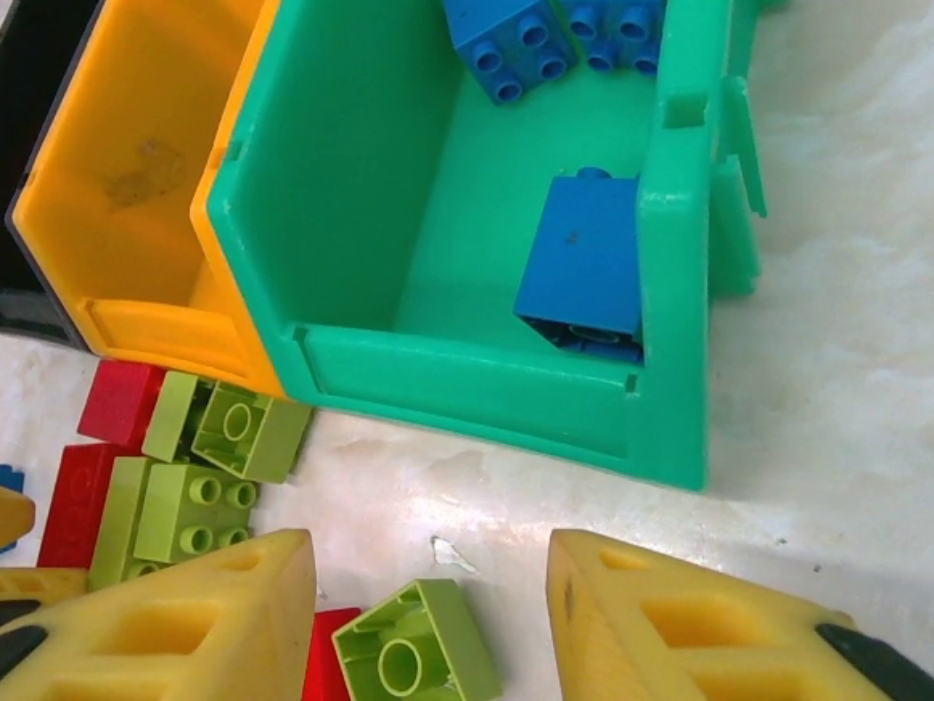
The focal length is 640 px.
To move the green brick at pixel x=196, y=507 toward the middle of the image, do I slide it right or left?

Right

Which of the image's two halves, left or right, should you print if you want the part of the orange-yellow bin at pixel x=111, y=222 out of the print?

Right

